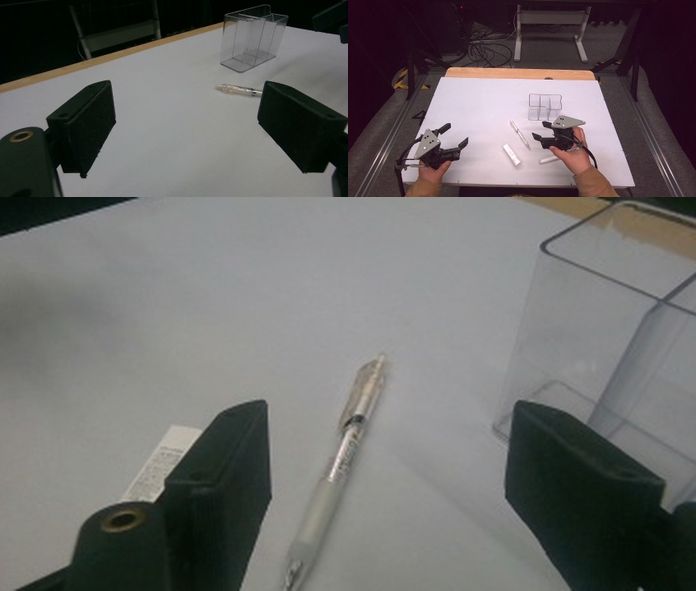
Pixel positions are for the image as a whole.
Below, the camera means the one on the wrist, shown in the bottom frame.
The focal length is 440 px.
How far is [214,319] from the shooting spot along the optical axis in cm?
31.2

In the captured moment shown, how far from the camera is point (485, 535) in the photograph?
0.191 meters

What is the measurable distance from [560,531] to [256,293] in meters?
0.292

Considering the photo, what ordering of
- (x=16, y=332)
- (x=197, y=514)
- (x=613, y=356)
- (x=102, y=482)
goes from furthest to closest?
(x=16, y=332) > (x=102, y=482) > (x=613, y=356) > (x=197, y=514)

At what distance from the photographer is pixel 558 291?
0.160 meters

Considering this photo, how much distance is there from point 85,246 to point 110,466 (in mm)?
268

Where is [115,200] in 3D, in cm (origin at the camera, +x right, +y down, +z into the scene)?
(-26.1, -21.6, 49.0)

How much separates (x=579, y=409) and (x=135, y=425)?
0.734 ft

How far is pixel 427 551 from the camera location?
187 millimetres

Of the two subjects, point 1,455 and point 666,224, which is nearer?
point 666,224

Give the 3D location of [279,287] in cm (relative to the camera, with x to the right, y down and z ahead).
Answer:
(-5.3, -8.1, 33.8)

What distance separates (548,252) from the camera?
0.516 ft

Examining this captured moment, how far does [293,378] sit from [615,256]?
0.173m

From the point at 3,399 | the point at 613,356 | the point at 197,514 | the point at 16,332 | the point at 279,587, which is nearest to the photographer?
the point at 197,514

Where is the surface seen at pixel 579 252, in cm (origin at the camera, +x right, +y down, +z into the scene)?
(9.1, -5.5, 17.5)

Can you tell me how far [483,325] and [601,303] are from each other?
0.477 feet

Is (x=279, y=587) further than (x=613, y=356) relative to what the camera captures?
Yes

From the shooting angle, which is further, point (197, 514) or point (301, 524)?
point (301, 524)

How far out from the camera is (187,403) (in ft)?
0.838

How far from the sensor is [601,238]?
182mm

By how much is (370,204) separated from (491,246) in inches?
5.29

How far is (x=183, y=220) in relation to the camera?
0.427m

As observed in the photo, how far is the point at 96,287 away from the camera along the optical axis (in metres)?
0.348
